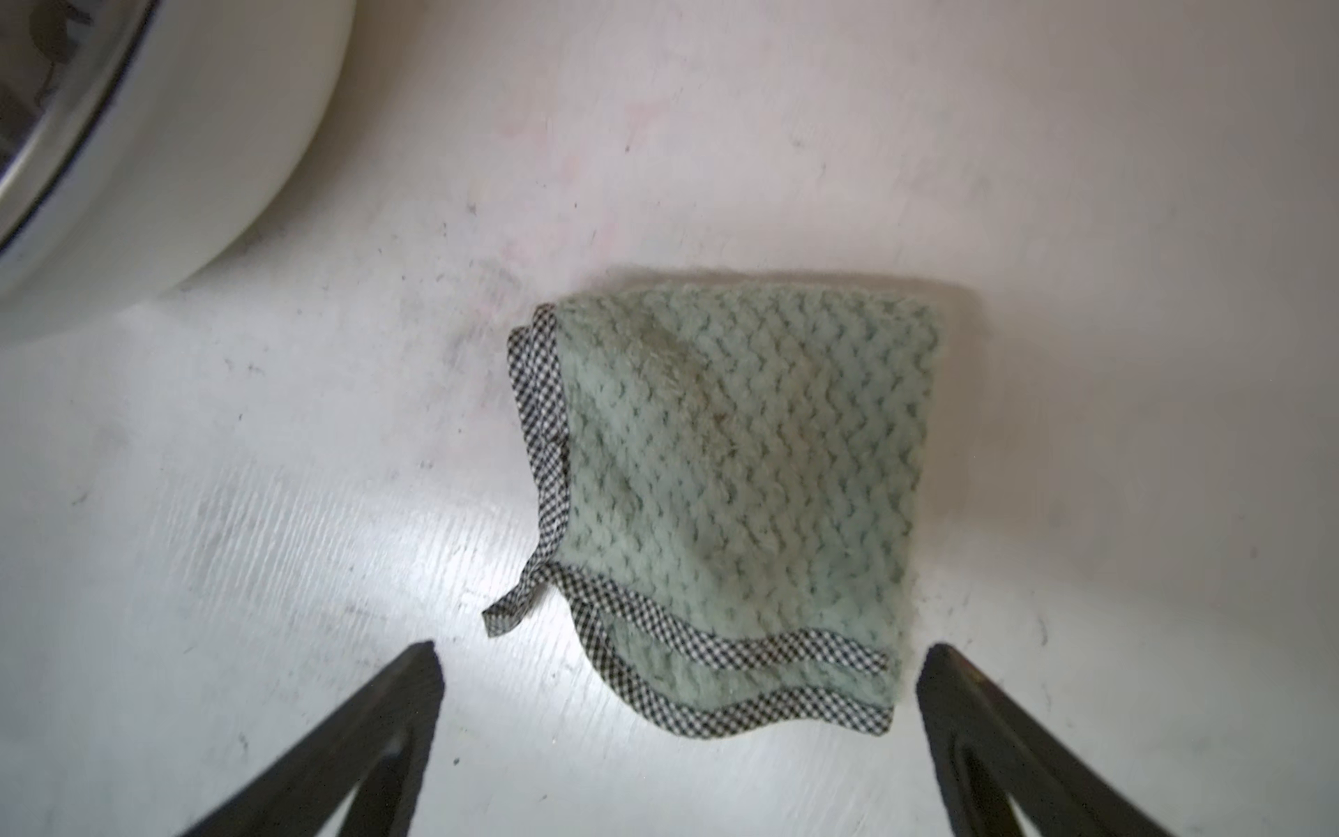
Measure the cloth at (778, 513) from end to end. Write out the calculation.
Real size ≈ 11.8 cm
Edge pixels: (538, 492), (910, 525)
Apparent size = √((910 - 538)² + (525 - 492)²) = 373 px
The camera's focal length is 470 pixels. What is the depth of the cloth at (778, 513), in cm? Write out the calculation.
Distance = focal length × real size / apparent size = 470 × 11.8 / 373 = 14.9 cm
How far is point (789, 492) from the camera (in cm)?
14.1
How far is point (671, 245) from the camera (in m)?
0.161
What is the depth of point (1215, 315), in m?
0.139
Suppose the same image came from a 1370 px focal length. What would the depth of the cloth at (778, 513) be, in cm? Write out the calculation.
Distance = focal length × real size / apparent size = 1370 × 11.8 / 373 = 43.3 cm
